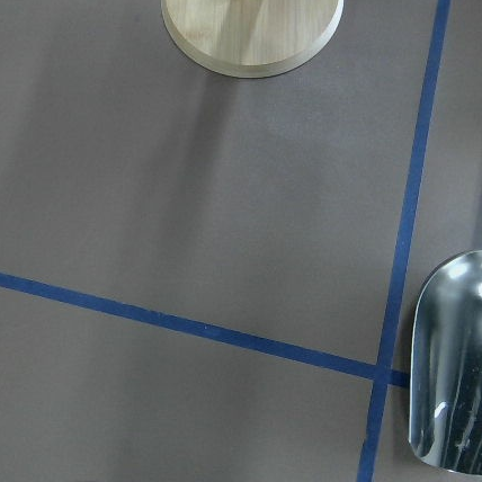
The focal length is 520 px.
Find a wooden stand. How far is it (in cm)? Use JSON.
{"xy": [251, 8], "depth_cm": 42.6}
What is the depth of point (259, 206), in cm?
39.5
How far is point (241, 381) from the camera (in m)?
0.365
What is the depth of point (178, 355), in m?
0.371
